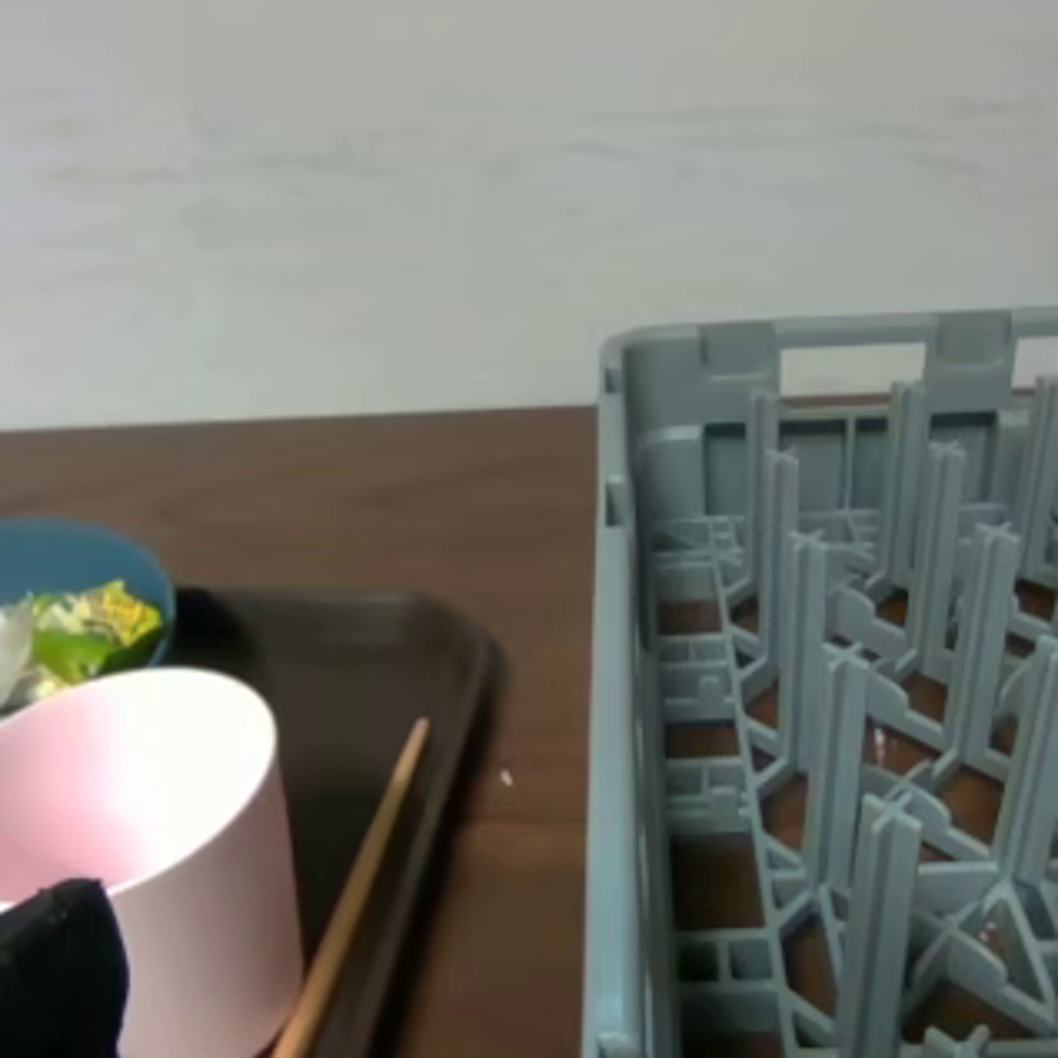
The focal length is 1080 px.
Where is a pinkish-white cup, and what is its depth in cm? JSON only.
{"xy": [118, 786], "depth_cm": 27.4}
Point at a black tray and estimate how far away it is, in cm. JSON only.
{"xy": [360, 663], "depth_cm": 41.4}
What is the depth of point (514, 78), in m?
0.529
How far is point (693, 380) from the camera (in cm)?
43.7
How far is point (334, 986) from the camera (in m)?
0.286
